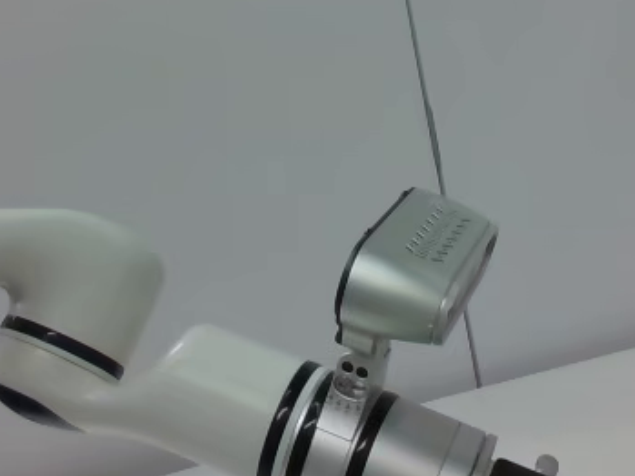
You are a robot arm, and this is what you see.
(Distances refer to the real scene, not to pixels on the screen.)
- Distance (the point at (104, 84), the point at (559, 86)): 14.5 inches
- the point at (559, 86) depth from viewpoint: 35.8 inches
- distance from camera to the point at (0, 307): 32.3 inches
